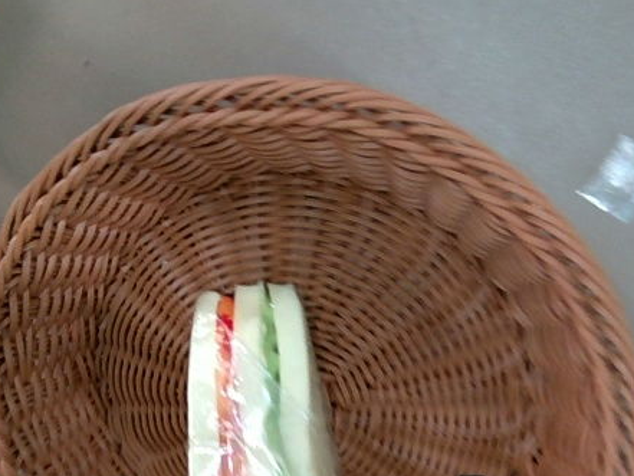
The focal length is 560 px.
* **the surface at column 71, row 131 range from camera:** 272mm
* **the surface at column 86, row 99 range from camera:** 268mm
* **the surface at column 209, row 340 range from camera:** 228mm
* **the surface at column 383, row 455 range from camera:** 260mm
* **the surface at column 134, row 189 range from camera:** 241mm
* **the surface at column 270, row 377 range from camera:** 221mm
